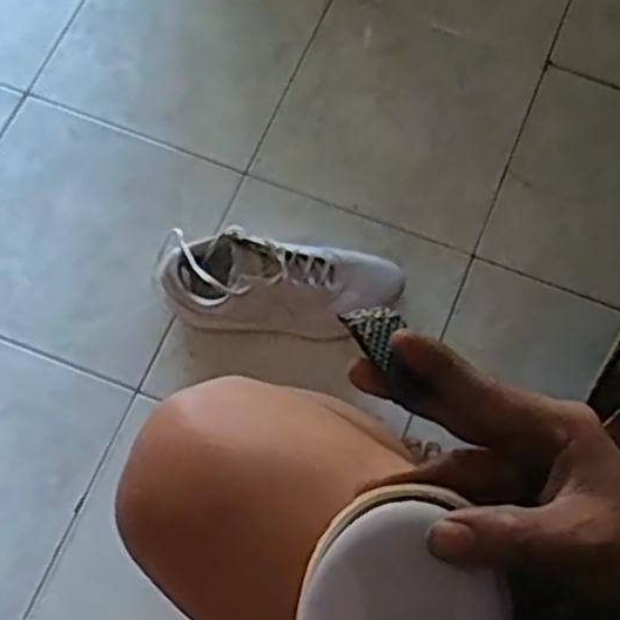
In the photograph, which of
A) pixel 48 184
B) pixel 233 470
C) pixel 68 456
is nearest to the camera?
pixel 233 470

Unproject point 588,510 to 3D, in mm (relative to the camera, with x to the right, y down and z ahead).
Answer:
(113, 81, 332)

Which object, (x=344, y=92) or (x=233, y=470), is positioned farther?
(x=344, y=92)

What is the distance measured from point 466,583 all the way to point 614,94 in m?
0.92

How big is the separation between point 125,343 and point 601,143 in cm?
63.8

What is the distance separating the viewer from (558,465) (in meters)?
0.35

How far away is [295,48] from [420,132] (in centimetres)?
20.1

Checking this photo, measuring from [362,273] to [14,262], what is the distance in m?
0.41

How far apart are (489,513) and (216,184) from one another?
0.79 m

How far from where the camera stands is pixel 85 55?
1166 millimetres

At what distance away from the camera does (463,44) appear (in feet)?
3.73

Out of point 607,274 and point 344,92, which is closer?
point 607,274

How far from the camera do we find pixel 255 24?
1.17 meters

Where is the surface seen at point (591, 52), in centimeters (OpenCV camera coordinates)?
(40.1, -36.8, 119.7)

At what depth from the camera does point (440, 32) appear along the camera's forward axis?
45.48 inches

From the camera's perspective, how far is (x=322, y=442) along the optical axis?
444 millimetres

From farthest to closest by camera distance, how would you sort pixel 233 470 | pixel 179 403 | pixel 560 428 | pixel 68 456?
pixel 68 456 > pixel 179 403 > pixel 233 470 > pixel 560 428

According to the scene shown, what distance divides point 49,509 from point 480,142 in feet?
2.23

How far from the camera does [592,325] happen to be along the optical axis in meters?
0.99

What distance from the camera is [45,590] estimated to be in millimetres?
921

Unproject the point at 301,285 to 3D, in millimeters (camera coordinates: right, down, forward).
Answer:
(-9, -26, 939)

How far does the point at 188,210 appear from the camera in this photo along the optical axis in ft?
3.35
